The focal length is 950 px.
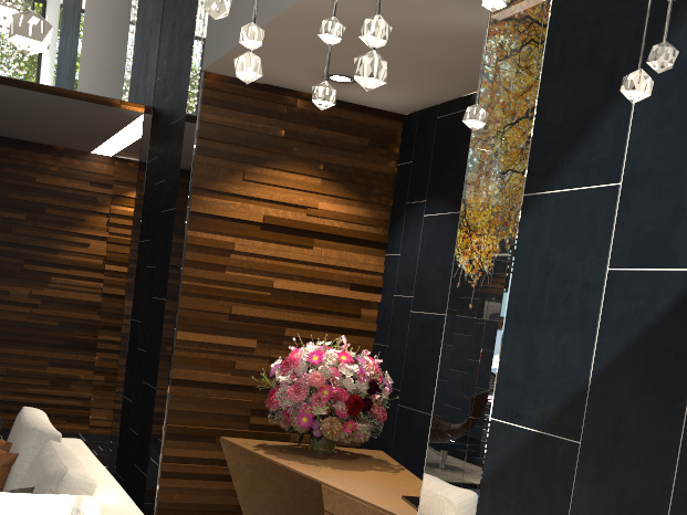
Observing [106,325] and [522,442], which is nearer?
[522,442]

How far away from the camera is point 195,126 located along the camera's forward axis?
571 cm

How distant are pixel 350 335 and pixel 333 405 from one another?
1.23 meters

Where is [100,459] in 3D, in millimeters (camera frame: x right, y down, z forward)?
(-2152, 1771, 8221)

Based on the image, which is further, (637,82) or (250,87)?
(250,87)

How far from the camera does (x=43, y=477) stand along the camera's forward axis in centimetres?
339

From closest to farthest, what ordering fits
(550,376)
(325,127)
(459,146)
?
(550,376)
(459,146)
(325,127)

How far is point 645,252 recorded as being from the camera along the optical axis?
197 centimetres

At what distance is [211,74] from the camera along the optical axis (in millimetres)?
5719

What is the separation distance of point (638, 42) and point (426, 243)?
3560 millimetres

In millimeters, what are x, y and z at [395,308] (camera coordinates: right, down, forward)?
(319, 321, 5893)

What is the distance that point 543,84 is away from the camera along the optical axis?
2.42 metres

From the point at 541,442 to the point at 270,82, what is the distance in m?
3.98

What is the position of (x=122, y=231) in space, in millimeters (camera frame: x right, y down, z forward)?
(-2227, -245, 9746)

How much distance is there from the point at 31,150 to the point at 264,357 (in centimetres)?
469

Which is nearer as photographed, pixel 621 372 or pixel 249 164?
pixel 621 372

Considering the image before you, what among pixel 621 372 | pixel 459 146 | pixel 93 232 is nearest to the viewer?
pixel 621 372

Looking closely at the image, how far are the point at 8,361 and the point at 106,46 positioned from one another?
3.83 metres

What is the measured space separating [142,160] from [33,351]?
10.5ft

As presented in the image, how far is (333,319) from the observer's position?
5.98m

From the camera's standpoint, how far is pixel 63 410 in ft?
31.1

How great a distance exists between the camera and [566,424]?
210 cm

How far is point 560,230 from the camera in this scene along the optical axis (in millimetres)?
2252
